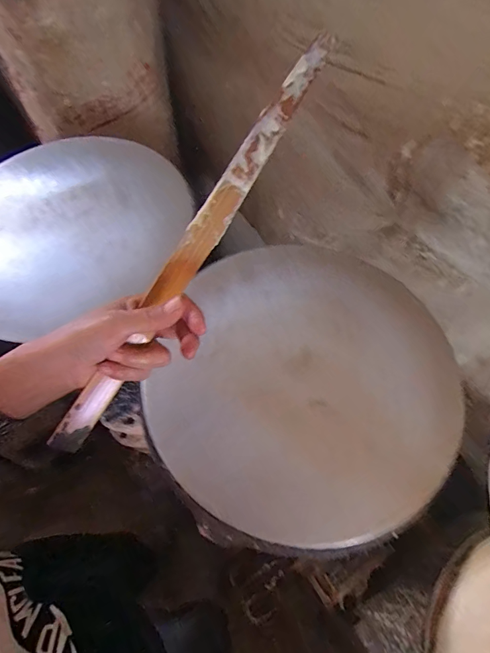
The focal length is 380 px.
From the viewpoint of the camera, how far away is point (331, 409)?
46.6 cm

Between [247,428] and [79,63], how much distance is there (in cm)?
73.6

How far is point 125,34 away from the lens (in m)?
0.81

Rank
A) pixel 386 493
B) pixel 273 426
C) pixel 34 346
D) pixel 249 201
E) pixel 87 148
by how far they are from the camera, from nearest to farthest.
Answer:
pixel 34 346 → pixel 386 493 → pixel 273 426 → pixel 87 148 → pixel 249 201

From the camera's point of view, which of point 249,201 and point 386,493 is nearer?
point 386,493

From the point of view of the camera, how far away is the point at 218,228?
330 millimetres

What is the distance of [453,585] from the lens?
0.50 metres

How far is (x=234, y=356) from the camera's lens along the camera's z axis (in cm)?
47.7

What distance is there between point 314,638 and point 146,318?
3.936ft

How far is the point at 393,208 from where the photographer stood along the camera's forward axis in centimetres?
62.9

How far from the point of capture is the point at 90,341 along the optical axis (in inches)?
11.56

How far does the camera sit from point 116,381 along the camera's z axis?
1.051 feet

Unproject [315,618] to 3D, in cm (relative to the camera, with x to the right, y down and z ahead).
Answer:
(20.3, 84.0, 108.8)

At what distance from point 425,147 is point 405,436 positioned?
39.7 cm

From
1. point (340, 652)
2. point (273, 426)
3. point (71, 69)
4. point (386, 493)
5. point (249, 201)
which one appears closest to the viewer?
point (386, 493)

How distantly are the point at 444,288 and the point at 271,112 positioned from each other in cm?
45.6

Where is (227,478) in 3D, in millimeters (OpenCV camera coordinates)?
(-20, 176, 439)

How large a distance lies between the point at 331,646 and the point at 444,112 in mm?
1282

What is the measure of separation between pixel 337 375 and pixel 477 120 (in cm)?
35.7

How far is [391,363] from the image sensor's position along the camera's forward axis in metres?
0.48

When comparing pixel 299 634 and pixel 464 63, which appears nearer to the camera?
pixel 464 63

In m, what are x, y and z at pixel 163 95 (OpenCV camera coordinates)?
(-0.189, -0.535, 0.873)

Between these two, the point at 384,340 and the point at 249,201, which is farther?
the point at 249,201
